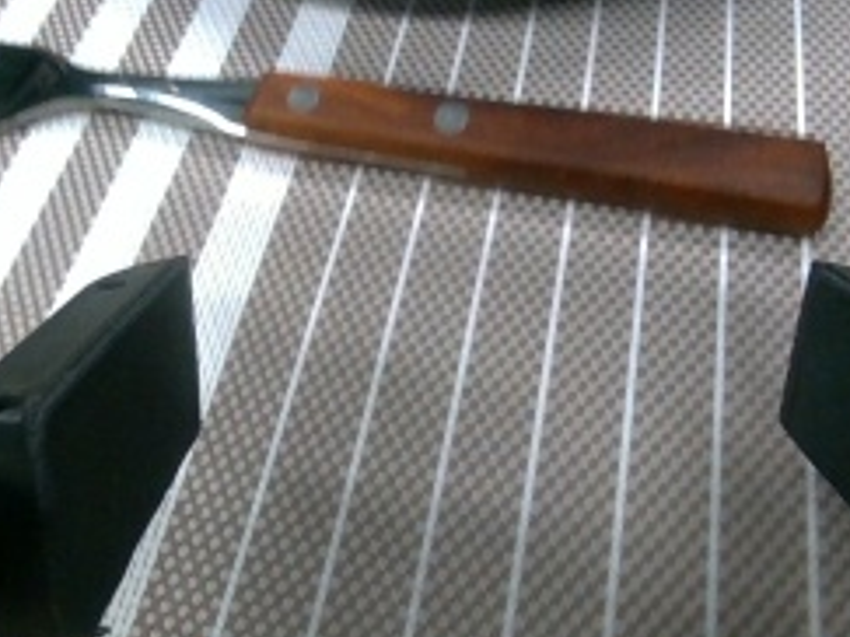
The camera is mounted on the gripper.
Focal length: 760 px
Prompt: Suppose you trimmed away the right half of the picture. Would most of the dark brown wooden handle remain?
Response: no

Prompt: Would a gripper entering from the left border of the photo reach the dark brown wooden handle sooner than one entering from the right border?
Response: no

